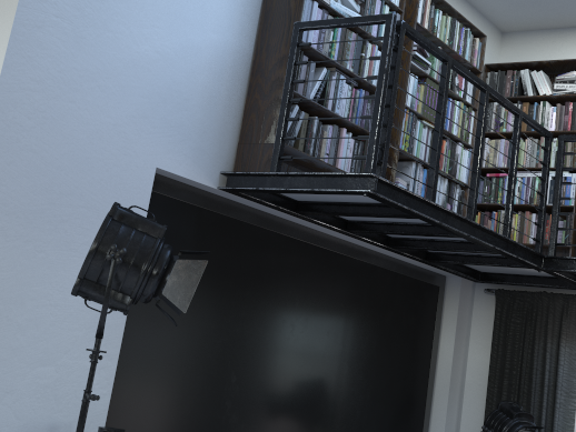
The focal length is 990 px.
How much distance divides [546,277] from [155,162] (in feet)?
11.9

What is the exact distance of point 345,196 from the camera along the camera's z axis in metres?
5.31

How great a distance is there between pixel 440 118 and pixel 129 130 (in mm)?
1672

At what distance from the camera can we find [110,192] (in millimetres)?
4643

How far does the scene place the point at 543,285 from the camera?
24.0ft

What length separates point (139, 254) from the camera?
3.75 metres

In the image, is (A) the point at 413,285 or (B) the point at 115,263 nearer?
(B) the point at 115,263

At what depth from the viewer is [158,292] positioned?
12.5 feet

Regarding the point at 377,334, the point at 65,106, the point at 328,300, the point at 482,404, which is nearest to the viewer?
the point at 65,106

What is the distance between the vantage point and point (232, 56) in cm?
529

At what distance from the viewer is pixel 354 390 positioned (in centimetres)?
658

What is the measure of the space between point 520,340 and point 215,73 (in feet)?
11.2

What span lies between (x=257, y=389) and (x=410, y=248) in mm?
1407

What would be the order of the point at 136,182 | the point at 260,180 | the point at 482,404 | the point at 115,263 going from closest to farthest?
the point at 115,263
the point at 136,182
the point at 260,180
the point at 482,404

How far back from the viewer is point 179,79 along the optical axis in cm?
497

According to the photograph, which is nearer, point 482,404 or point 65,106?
point 65,106

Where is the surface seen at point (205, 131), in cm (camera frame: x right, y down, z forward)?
(-43, -44, 514)

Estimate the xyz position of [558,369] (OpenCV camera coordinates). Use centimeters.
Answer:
(195, 110, 713)

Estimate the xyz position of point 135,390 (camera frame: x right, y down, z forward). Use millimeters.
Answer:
(-738, 842, 4997)

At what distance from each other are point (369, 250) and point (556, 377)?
1.72m

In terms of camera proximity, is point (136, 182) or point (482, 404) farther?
point (482, 404)

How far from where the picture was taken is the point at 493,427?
21.6ft

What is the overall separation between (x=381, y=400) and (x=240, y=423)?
1.51 meters
